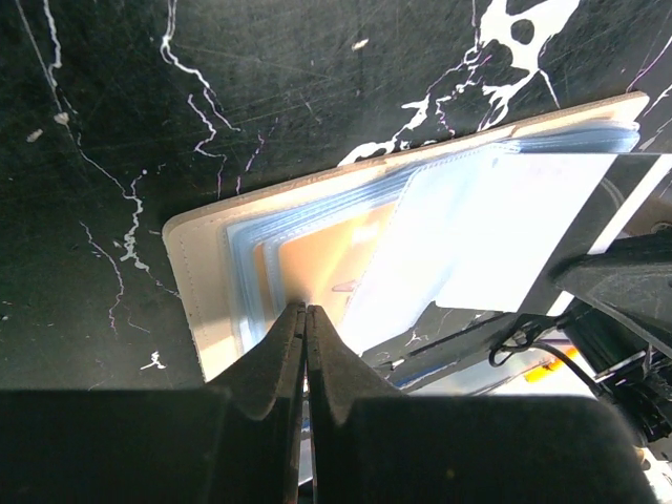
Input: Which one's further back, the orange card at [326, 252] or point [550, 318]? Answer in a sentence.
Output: Checking the orange card at [326, 252] against point [550, 318], the farther from the camera turns out to be point [550, 318].
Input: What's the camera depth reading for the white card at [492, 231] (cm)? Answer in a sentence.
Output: The estimated depth of the white card at [492, 231] from the camera is 16.2 cm.
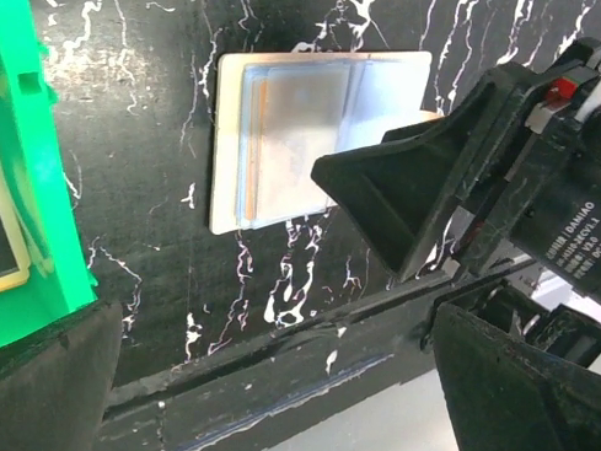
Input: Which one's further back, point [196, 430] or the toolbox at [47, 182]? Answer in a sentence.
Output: Checking point [196, 430] against the toolbox at [47, 182], the farther from the camera turns out to be point [196, 430].
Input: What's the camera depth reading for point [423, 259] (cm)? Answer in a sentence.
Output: The estimated depth of point [423, 259] from the camera is 24.4 cm.
